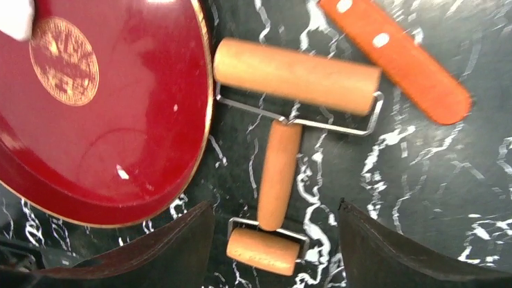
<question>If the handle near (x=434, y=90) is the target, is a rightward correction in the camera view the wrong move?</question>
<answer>no</answer>
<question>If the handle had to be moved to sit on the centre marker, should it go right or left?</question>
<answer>left</answer>
